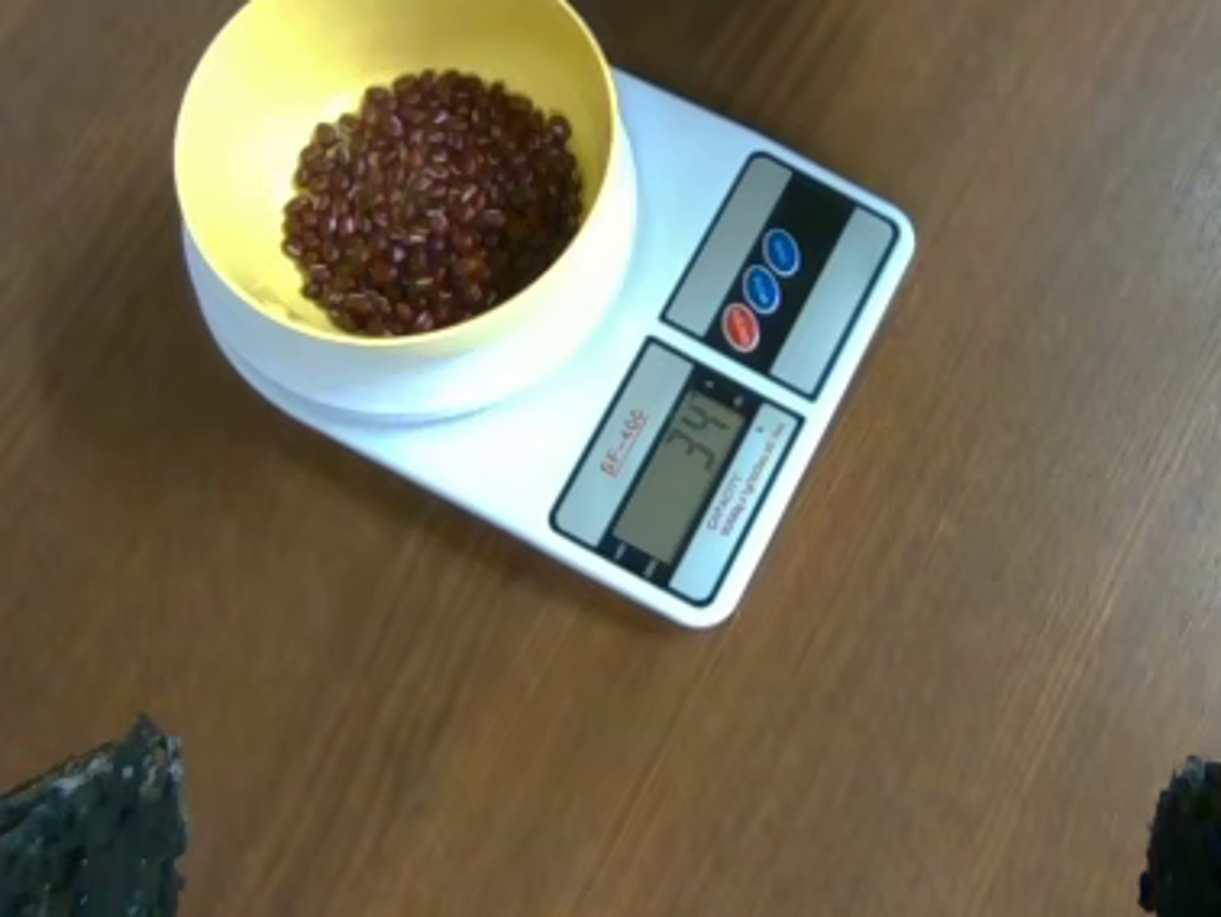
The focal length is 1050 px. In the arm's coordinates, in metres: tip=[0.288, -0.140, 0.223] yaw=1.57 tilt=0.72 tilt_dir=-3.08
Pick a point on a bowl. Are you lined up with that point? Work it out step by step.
Bowl: pixel (392, 8)
Going straight down, the gripper lands at: (720, 749)
Error right in the picture: about -0.096 m
Error up in the picture: about 0.212 m
Picture right, in the arm's axes = (cos(yaw), sin(yaw)) = (cos(1.57), sin(1.57)) = (0.001, 1.000)
Picture up, in the arm's axes = (-sin(yaw), cos(yaw)) = (-1.000, 0.001)
Move = error right * picture right + error up * picture up = -0.096 * (0.001, 1.000) + 0.212 * (-1.000, 0.001) = (-0.212, -0.096) m
New position = tip + move = (0.288, -0.140) + (-0.212, -0.096) = (0.076, -0.236) m
Length of the move = sqrt((-0.212)^2 + (-0.096)^2) = 0.233 m
Lined up (within 0.02 m)? 0.233 >= 0.02, so no
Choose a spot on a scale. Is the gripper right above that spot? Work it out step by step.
Scale: pixel (634, 466)
Going straight down, the gripper lands at: (720, 749)
Error right in the picture: about -0.026 m
Error up in the picture: about 0.084 m
Picture right, in the arm's axes = (cos(yaw), sin(yaw)) = (cos(1.57), sin(1.57)) = (0.001, 1.000)
Picture up, in the arm's axes = (-sin(yaw), cos(yaw)) = (-1.000, 0.001)
Move = error right * picture right + error up * picture up = -0.026 * (0.001, 1.000) + 0.084 * (-1.000, 0.001) = (-0.084, -0.026) m
New position = tip + move = (0.288, -0.140) + (-0.084, -0.026) = (0.204, -0.166) m
Length of the move = sqrt((-0.084)^2 + (-0.026)^2) = 0.088 m
Lined up (within 0.02 m)? 0.088 >= 0.02, so no
